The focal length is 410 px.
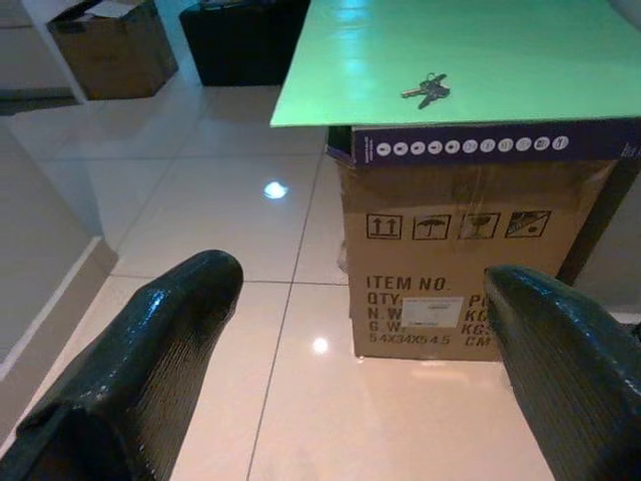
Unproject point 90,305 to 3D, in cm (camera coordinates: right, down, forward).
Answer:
(-60.1, 16.2, 103.5)

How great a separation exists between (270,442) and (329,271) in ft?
1.349

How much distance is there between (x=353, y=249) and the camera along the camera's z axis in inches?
23.25

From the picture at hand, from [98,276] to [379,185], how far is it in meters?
0.896

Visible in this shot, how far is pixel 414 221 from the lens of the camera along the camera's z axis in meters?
0.532

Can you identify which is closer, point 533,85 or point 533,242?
point 533,85

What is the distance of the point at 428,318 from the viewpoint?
71.7 cm

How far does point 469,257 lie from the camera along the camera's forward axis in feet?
1.897

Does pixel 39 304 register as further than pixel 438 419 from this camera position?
Yes

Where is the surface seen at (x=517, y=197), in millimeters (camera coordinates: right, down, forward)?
(233, -53, 486)

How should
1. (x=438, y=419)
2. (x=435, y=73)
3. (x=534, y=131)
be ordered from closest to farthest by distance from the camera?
(x=534, y=131), (x=435, y=73), (x=438, y=419)

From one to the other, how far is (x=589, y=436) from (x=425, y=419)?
78.6cm

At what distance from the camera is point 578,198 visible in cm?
48.2

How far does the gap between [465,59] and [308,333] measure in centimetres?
63.1

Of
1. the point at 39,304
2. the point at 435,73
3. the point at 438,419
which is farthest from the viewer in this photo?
the point at 39,304

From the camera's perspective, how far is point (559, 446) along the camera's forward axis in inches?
2.76

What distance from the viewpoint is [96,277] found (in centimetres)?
106.0

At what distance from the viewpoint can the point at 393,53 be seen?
54.0 cm

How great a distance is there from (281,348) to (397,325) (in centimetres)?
28.5

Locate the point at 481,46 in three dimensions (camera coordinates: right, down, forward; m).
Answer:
(0.210, -0.261, 0.535)

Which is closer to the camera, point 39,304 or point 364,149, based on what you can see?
point 364,149

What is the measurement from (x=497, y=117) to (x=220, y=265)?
1.315 ft

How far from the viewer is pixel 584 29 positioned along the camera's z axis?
54.5cm
